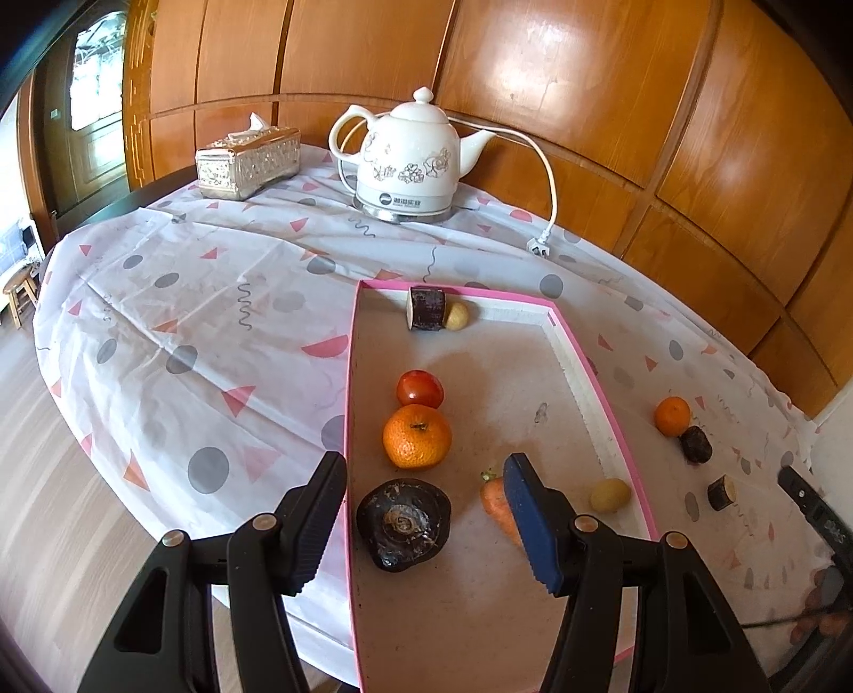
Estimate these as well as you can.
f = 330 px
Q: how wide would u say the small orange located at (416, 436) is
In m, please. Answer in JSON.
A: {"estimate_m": 0.038}
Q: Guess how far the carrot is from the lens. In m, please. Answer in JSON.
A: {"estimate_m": 0.173}
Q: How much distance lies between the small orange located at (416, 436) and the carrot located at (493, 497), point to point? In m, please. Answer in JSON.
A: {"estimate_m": 0.057}
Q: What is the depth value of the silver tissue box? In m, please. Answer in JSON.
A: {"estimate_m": 0.372}
